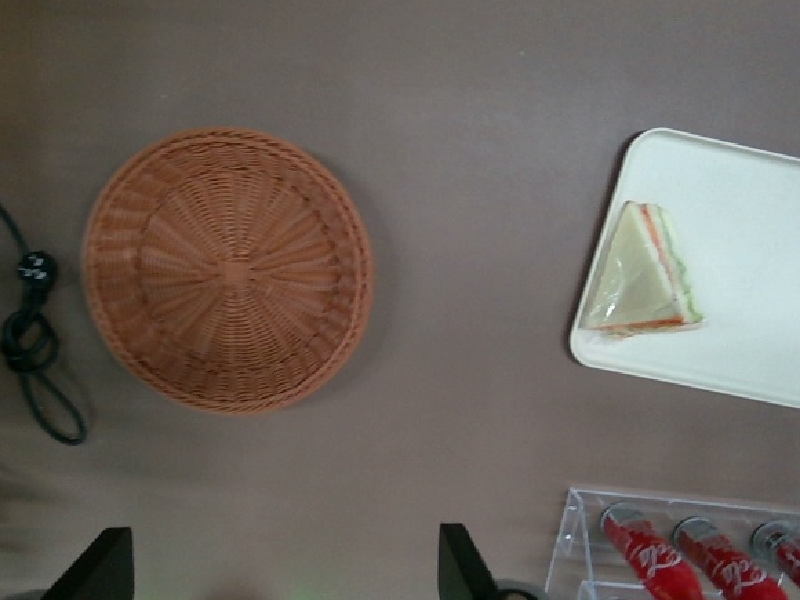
(1) Determine the bigger item in real life: the round reddish-brown basket near (228, 265) or the sandwich.
Solution: round reddish-brown basket
(2) To end up at the sandwich, should the round reddish-brown basket near (228, 265) be nudged left or right?
Solution: right
